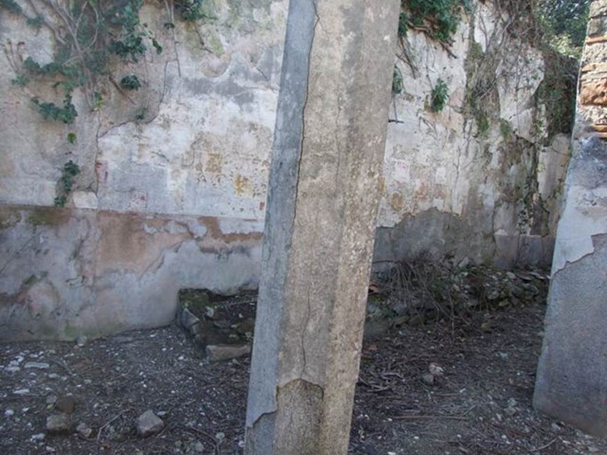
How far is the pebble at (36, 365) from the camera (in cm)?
297.5
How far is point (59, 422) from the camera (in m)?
2.455
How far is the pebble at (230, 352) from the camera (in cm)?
330.7
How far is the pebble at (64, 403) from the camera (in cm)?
262.5
